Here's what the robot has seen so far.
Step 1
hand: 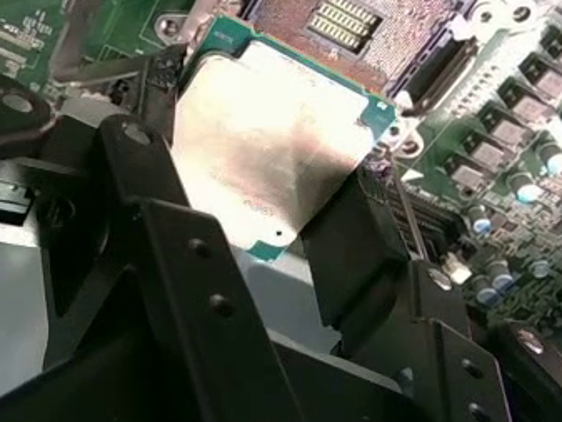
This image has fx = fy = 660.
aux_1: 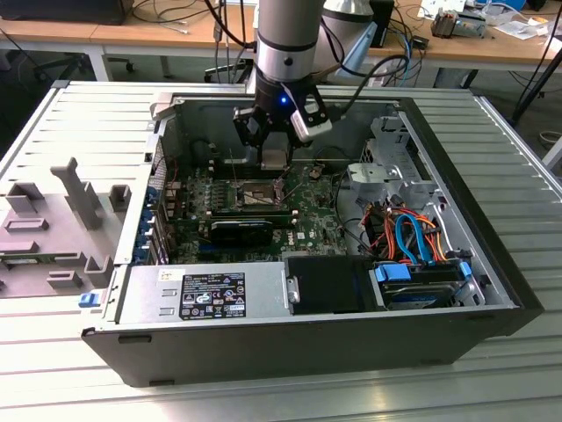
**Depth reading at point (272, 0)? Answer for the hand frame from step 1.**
197 mm

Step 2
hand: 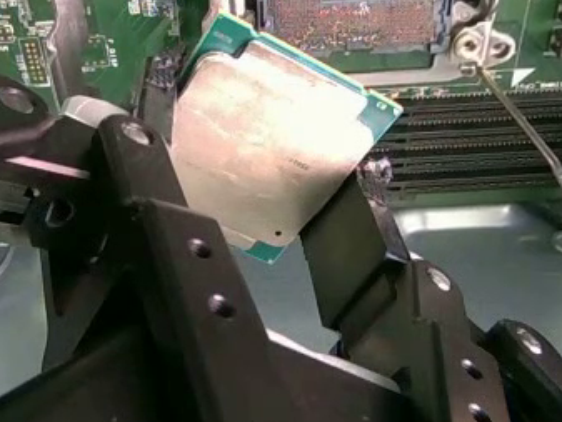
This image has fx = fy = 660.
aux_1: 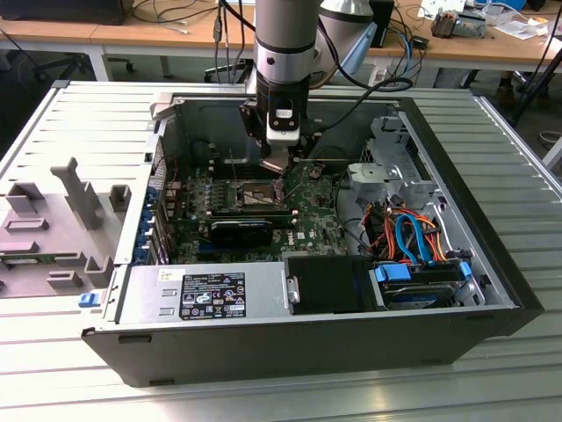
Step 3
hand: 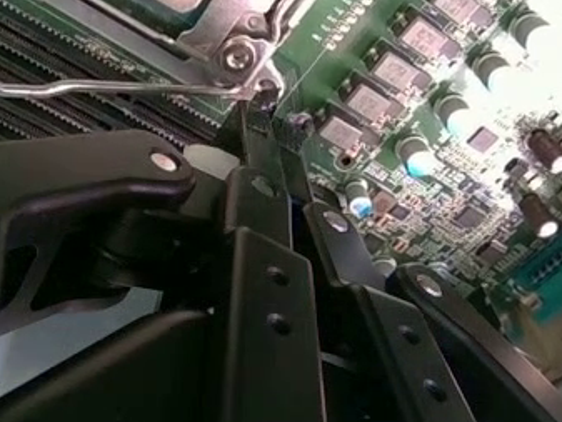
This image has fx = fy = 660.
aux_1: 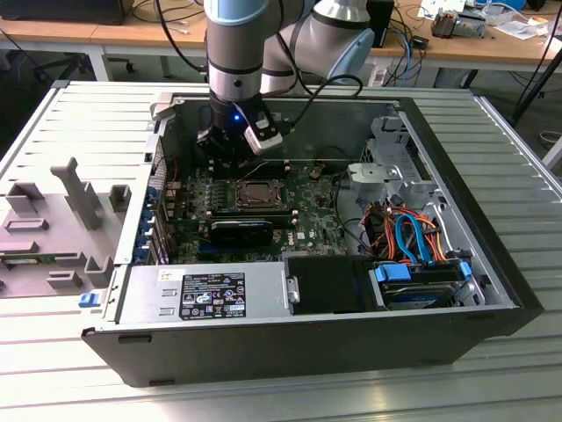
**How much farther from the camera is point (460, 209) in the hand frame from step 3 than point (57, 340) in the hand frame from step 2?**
92 mm

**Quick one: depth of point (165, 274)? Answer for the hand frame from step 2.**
82 mm

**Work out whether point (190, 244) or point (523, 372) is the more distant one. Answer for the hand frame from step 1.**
point (523, 372)

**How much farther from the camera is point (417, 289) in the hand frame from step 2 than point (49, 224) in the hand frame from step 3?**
28 mm

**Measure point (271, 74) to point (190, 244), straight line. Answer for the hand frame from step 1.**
60 mm

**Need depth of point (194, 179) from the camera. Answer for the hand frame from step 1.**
148 mm

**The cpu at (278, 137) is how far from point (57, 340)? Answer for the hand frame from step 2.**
64 mm

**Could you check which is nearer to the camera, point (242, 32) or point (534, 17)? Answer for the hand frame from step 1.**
point (242, 32)

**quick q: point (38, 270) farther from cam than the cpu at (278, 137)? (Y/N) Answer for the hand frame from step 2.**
Y

